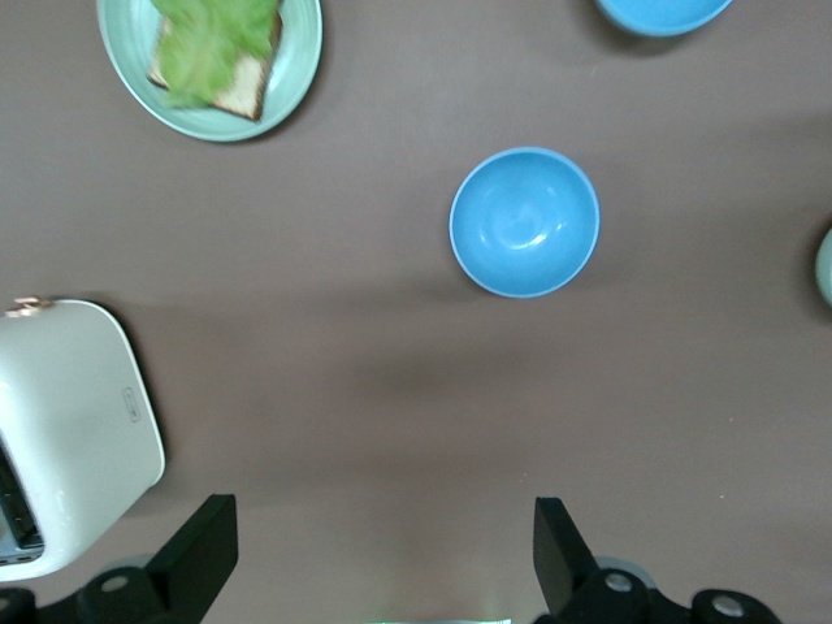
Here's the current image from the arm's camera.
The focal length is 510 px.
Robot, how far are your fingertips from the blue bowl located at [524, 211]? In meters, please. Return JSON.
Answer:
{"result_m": 0.382}
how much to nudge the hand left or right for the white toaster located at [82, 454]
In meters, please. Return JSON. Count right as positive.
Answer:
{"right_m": -0.293}
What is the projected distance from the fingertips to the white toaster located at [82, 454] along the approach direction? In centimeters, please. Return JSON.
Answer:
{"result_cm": 27.6}
